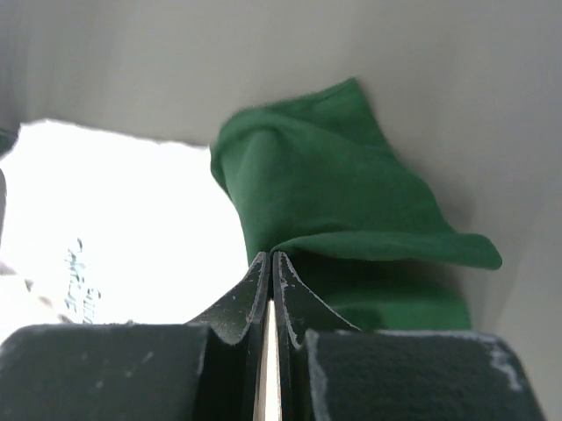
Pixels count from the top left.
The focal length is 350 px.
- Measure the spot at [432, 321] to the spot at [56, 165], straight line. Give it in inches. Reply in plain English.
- The segment joining the spot at [432, 321] and the spot at [56, 165] has a length of 18.3 in.
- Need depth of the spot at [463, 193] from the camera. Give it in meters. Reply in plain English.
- The spot at [463, 193] has a depth from the camera of 0.229 m.
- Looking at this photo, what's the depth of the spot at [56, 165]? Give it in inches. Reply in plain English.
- The camera is separated from the spot at [56, 165] by 17.2 in.
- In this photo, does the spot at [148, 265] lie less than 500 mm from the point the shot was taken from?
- Yes.
